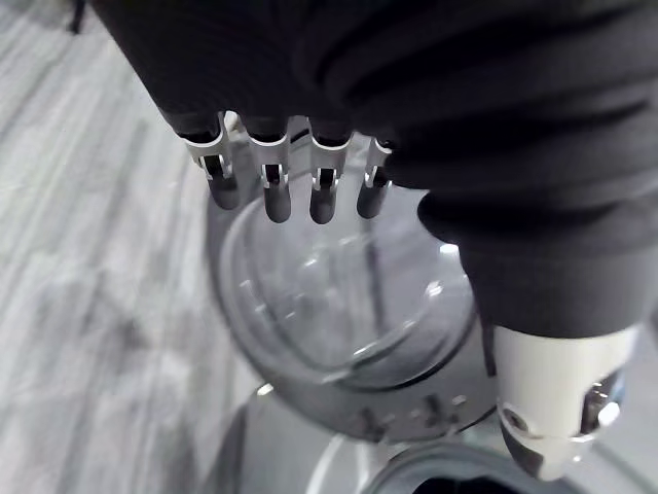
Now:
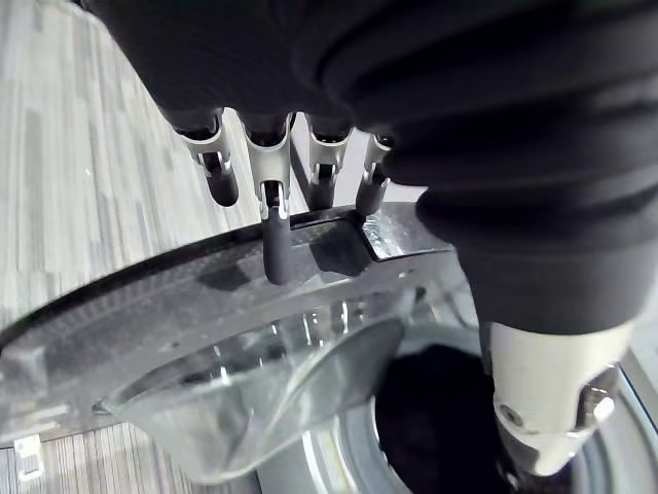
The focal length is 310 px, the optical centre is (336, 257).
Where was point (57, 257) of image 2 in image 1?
[87, 279]
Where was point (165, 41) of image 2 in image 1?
on the gripper
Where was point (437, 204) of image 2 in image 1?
on the gripper
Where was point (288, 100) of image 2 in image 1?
on the gripper
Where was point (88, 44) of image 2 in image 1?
hidden
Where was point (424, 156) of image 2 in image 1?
on the gripper
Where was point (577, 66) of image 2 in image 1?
on the gripper
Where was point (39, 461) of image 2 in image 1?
out of view
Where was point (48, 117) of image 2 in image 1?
[134, 146]
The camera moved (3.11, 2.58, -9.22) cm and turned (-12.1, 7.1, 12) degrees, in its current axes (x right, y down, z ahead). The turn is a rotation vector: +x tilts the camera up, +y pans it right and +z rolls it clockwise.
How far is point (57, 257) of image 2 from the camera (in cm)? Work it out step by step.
Same point in image 1: (87, 279)
Lens distortion: small
Without the rotation = (87, 279) rotated by (12.1, -7.1, -12) degrees = (25, 274)
Parallax in x = 25 − 57 = -32 px
Pixels from centre = 25 − 336 = -311 px
Depth = (focal length × move right − pixels from centre × move ahead) ÷ parallax = (310 × 3.11 − (-311) × (-9.22)) ÷ (-32) = (964.1 − 2867.42) ÷ (-32) = -1903.32 ÷ (-32) = 59.5 cm
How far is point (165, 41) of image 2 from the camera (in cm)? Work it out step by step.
Same point in image 1: it moves with the camera, so can't triangulate
Depth ≈ 6.4 cm
